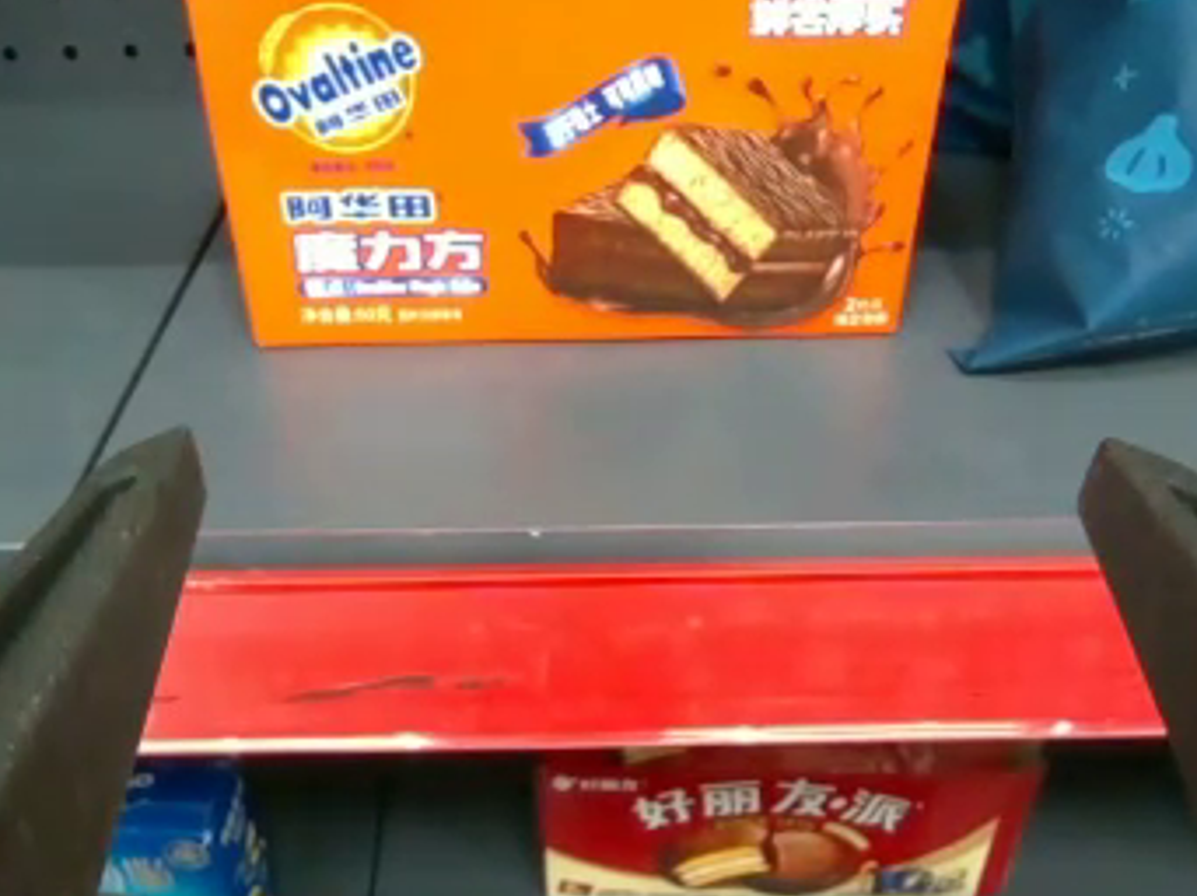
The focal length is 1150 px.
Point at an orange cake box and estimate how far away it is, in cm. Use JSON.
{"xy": [568, 110], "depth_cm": 27.6}
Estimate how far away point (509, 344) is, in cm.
31.3
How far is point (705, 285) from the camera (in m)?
0.302
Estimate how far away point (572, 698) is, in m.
0.252
